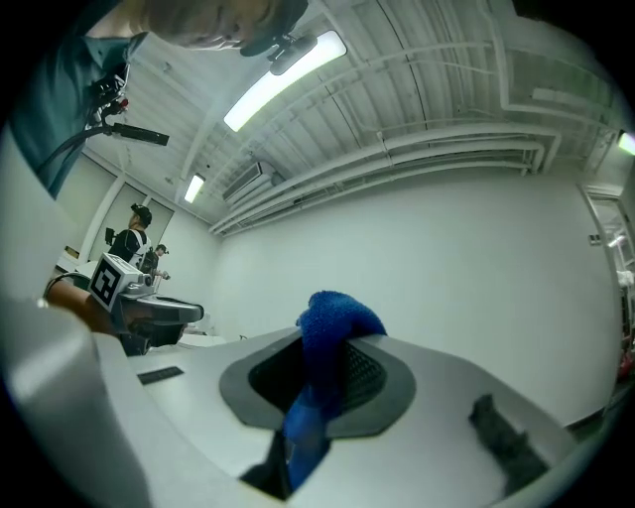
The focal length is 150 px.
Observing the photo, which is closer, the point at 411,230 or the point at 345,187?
the point at 411,230

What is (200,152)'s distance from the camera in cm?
159.8

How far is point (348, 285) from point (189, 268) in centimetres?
407.4

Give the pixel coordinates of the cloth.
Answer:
(335, 313)

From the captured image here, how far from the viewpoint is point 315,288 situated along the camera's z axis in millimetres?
1525

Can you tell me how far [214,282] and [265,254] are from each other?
225.2 centimetres

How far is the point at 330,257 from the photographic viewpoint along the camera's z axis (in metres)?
1.559

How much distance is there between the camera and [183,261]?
300.0 cm

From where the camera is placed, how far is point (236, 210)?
2.577 metres

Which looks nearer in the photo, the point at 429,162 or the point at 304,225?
the point at 429,162

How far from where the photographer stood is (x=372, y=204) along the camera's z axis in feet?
4.923

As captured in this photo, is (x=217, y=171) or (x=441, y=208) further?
(x=217, y=171)

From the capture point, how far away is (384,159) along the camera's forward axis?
114.5 centimetres

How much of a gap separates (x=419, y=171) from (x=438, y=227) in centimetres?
56.3

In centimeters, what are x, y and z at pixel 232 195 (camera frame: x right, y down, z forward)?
(-151.5, -101.7, 226.0)

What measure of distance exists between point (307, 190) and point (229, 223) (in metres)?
2.331

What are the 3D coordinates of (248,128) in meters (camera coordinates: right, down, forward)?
(-0.804, -1.411, 1.275)

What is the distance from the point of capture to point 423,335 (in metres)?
0.828
